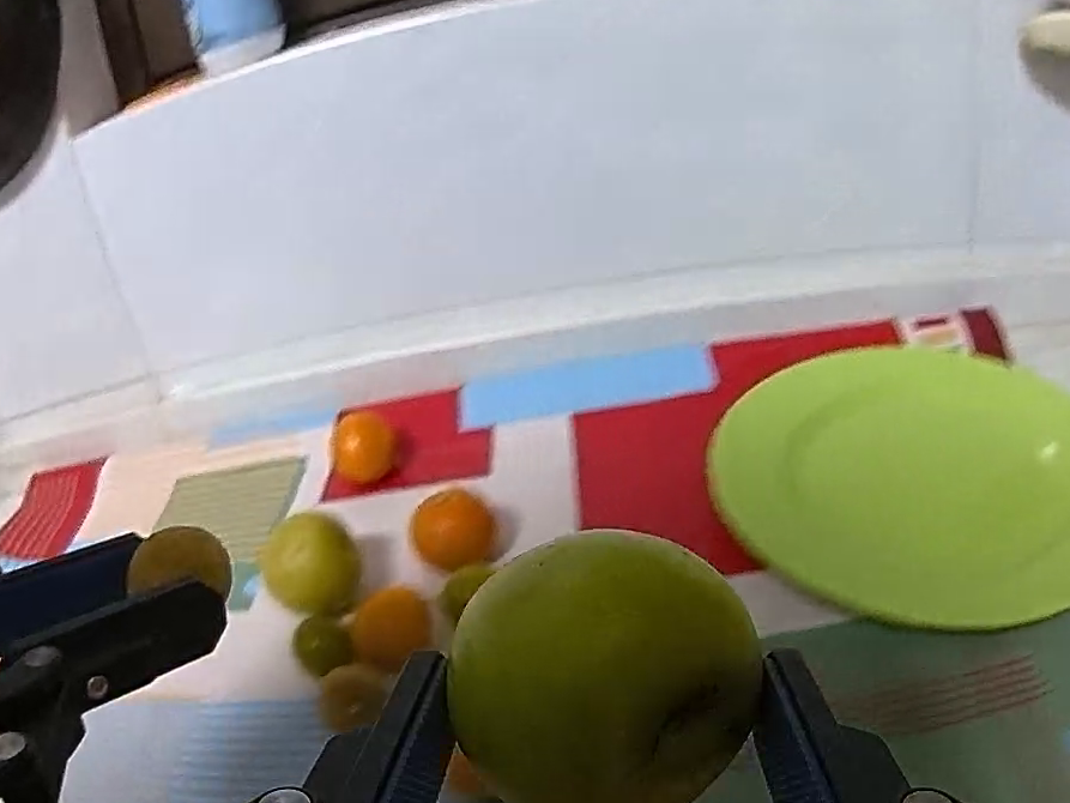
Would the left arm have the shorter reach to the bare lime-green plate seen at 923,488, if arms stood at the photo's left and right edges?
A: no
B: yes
A
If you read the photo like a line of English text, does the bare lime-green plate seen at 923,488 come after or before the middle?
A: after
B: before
A
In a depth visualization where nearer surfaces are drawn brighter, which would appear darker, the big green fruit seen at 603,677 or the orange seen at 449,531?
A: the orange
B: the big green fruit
A
